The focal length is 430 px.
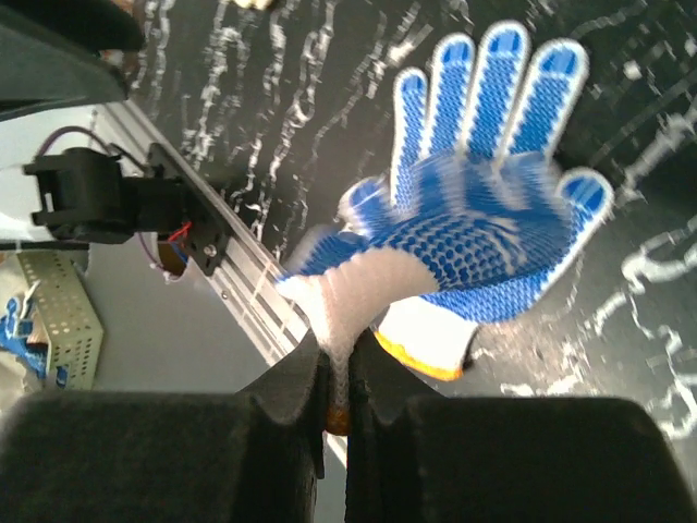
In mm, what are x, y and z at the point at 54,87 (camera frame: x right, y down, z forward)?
(-96, -58, 138)

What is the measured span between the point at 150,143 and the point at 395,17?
15.56 inches

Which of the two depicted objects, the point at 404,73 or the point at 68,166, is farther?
the point at 68,166

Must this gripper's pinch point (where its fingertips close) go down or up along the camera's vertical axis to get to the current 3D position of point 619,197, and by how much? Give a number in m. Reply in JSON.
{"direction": "up", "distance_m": 0.056}

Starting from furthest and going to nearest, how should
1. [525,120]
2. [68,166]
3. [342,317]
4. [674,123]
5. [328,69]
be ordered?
[68,166]
[328,69]
[525,120]
[674,123]
[342,317]

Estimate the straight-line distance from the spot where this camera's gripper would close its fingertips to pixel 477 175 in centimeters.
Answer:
14.0

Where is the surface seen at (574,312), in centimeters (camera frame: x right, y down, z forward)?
(12.9, 2.6, 24.3)

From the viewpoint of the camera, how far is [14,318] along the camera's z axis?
2.222 ft

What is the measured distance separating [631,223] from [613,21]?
0.344 feet

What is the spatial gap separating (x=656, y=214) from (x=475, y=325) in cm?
11.7

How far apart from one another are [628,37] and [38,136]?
76.2cm

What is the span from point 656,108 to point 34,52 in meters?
0.261

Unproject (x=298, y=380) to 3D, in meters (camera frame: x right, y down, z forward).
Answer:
(-0.010, 0.023, 0.085)

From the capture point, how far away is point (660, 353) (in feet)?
0.714

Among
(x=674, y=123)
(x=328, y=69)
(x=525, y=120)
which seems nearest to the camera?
(x=674, y=123)

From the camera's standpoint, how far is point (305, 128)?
1.221 feet

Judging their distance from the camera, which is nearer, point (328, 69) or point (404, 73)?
point (404, 73)

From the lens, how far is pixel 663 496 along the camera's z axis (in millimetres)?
28

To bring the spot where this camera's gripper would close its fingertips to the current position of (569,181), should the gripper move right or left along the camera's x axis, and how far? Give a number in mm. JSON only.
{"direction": "right", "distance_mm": 124}

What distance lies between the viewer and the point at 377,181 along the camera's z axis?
327 mm

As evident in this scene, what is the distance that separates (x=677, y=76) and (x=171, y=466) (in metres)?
0.265

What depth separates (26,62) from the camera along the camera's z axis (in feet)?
0.426

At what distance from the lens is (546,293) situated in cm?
25.3

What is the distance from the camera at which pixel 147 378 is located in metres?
0.639

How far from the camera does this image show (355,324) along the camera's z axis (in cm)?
10.8

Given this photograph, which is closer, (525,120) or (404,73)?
(525,120)

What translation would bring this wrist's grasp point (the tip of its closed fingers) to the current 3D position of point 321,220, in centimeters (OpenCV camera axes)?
(-2.1, -5.9, 22.0)
